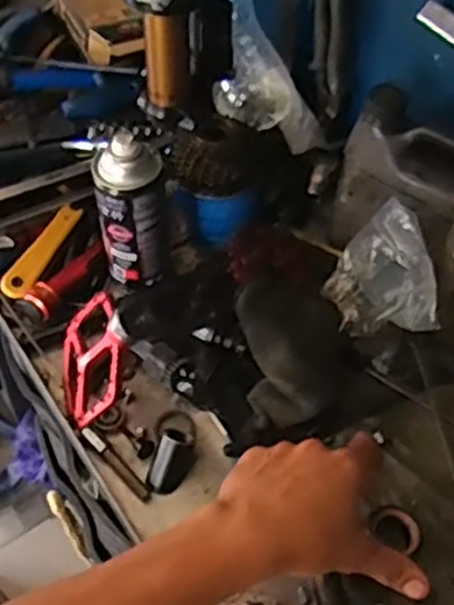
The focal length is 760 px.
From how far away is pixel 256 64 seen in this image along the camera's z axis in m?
0.876

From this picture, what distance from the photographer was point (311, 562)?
472 mm

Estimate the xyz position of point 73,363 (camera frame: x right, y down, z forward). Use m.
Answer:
(-0.145, 0.058, 0.720)

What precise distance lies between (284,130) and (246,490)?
47.9cm

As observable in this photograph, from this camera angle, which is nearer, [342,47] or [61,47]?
[342,47]

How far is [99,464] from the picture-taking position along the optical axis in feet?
2.221

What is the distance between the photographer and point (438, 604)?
60.2 cm

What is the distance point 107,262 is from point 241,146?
18.3cm

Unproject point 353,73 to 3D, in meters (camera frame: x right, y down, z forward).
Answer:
(0.131, -0.237, 0.782)

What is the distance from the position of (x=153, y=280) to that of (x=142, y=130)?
161 mm

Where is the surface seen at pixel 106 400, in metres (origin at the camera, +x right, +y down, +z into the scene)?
(-0.104, 0.085, 0.658)

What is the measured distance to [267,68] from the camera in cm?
87.6

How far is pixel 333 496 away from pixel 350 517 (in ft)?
0.063

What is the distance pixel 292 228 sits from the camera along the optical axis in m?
0.827

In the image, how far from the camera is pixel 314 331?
2.351ft

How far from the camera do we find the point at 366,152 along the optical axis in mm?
688

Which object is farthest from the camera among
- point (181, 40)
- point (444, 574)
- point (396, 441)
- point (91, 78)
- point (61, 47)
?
point (61, 47)

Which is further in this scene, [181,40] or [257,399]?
[257,399]

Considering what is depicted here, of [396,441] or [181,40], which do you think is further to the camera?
[396,441]

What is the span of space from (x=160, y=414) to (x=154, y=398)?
0.017 m

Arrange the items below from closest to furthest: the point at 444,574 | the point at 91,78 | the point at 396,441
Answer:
1. the point at 444,574
2. the point at 396,441
3. the point at 91,78

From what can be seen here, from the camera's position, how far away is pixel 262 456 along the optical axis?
0.522 meters
